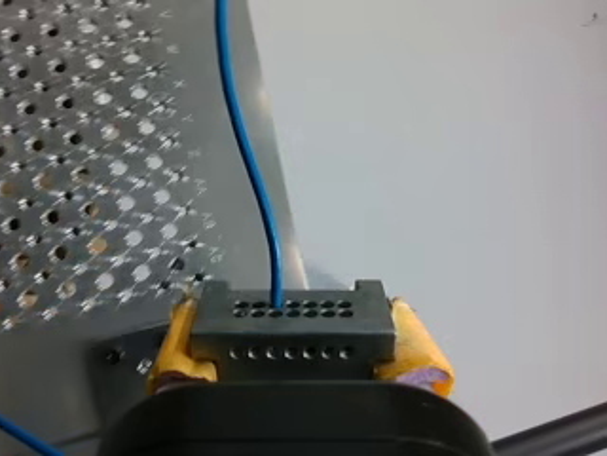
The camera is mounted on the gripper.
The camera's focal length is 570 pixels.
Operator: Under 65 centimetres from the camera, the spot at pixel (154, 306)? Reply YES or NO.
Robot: YES
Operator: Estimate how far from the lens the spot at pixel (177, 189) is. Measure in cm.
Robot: 32.5 centimetres
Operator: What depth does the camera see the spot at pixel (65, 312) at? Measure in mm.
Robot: 305 millimetres
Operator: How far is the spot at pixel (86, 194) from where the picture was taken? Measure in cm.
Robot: 31.2 centimetres
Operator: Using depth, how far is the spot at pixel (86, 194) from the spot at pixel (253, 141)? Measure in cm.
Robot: 9.9 centimetres
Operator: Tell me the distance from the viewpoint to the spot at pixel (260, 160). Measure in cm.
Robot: 33.9 centimetres
